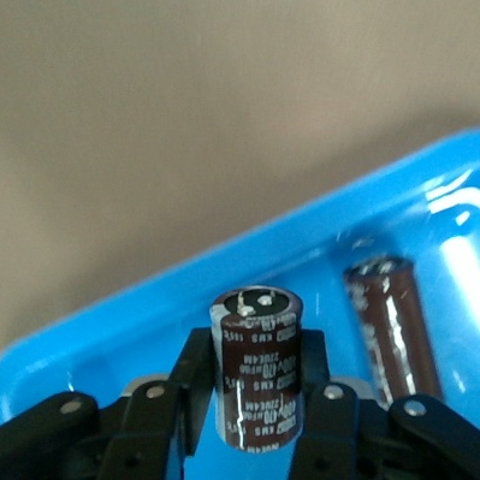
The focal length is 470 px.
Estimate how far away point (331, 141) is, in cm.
19.9
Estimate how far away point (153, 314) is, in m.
0.182
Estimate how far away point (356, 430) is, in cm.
10.1
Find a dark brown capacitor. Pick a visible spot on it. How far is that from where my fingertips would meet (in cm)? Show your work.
Where the fingertips would meet: pixel (256, 372), depth ≈ 16.4 cm
Dark brown capacitor: pixel (255, 320), depth ≈ 14.2 cm
Ahead = object depth - fingertip depth = 14.2 - 16.4 = -2.2 cm
Right of the fingertips ≈ 0.1 cm
Down from the fingertips ≈ -2.4 cm
Total distance = √(ahead² + right² + down²) = √((-2.2)² + 0.1² + (-2.4)²) = 3.3 cm
